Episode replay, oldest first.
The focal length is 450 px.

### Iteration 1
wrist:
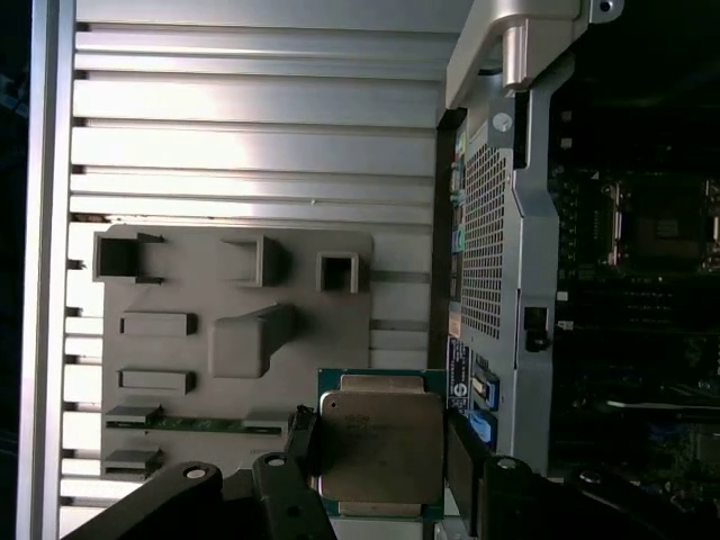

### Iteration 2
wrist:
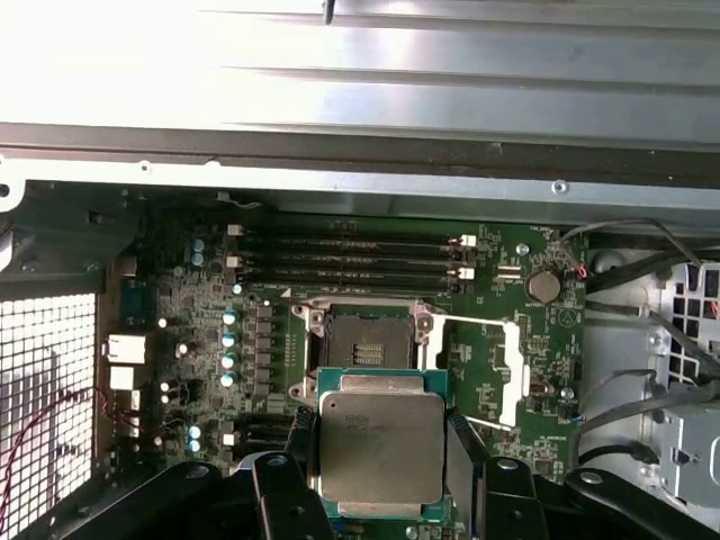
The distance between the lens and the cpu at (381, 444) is 15 centimetres.
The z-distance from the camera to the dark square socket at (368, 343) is 30 centimetres.
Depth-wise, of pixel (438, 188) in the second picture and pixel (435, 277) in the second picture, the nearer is pixel (438, 188) in the second picture.
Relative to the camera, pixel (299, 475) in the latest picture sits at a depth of 10 centimetres.
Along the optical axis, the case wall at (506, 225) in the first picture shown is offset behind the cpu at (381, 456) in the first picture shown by 6 centimetres.
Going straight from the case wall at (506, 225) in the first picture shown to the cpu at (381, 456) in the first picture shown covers 12 centimetres.
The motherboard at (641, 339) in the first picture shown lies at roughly 34 centimetres from the camera.
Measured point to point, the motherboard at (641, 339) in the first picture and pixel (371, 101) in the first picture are 28 centimetres apart.
